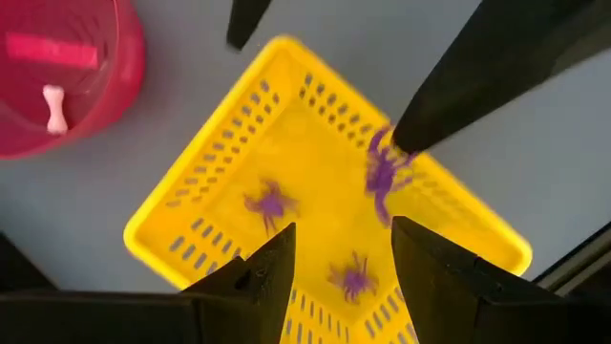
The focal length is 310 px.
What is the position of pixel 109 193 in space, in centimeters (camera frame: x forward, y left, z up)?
(18.8, 12.2, -1.1)

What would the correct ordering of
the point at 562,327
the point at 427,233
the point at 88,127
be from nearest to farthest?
1. the point at 562,327
2. the point at 427,233
3. the point at 88,127

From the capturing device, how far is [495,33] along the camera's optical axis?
8.0cm

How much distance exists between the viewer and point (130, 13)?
0.161 meters

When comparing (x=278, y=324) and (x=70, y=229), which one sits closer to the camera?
(x=278, y=324)

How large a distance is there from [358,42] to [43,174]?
205 millimetres

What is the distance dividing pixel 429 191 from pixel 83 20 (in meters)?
0.210

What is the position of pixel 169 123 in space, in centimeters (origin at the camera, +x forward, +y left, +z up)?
(18.4, 8.3, 3.1)

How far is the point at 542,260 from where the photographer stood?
20.9 cm

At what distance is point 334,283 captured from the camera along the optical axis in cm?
19.5

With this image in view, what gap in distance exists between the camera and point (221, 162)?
0.166 meters

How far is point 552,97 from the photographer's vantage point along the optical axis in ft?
0.637

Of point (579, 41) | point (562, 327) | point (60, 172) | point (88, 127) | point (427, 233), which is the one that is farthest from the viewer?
point (60, 172)

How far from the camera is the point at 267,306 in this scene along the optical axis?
6.7 centimetres

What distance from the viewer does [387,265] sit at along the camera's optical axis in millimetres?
196

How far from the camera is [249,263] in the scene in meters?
0.070

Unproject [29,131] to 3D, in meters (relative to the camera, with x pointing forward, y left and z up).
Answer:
(0.173, 0.158, 0.025)

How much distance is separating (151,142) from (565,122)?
0.261m

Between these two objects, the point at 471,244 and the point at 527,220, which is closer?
the point at 471,244

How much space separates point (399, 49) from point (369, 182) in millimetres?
82

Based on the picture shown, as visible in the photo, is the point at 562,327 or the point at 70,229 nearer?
the point at 562,327

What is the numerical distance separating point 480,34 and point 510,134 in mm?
138

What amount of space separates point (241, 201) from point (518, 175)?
17.9 cm
